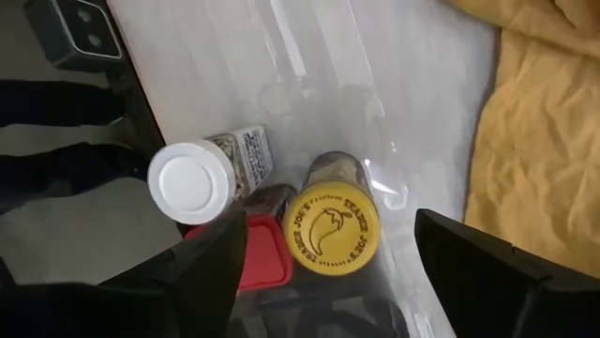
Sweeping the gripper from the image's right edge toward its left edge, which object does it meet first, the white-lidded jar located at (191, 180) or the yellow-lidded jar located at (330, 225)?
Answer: the yellow-lidded jar
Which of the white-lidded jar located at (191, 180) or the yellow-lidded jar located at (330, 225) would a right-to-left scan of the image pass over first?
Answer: the yellow-lidded jar
